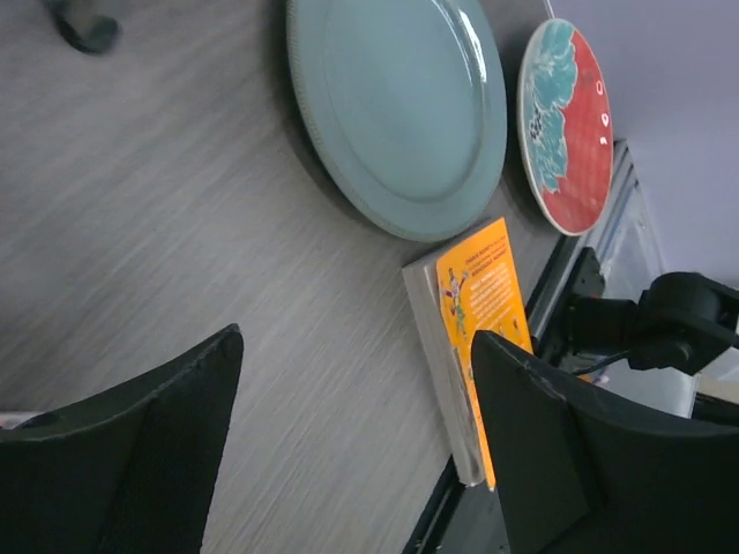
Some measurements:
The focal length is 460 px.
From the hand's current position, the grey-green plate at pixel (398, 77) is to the right.
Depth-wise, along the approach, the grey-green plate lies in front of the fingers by 240 mm.
